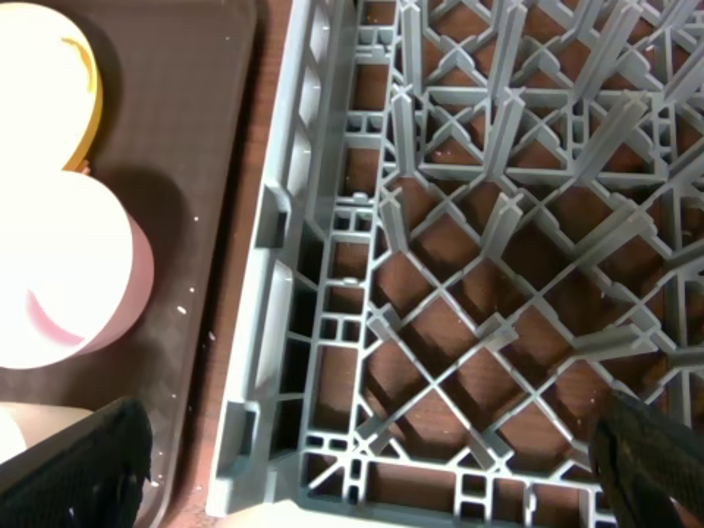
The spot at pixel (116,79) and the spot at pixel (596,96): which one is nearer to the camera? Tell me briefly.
The spot at pixel (596,96), by the look of it.
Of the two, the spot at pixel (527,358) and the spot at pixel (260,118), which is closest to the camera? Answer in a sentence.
The spot at pixel (527,358) sits closer.
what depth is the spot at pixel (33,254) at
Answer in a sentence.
It's about 324 mm away.
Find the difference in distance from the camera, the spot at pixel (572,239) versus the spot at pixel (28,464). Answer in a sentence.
That's about 219 mm.
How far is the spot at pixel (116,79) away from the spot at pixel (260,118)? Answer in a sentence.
I get 127 mm.
